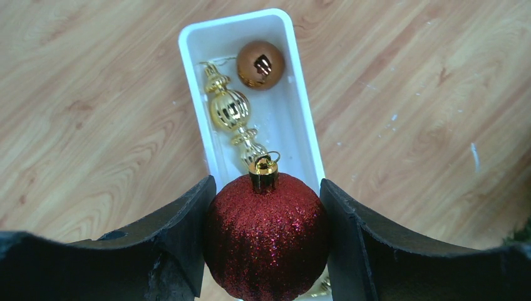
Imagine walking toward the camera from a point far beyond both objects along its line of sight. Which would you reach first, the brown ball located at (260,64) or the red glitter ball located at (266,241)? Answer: the brown ball
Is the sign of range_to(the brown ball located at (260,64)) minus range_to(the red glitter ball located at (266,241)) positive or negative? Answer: positive
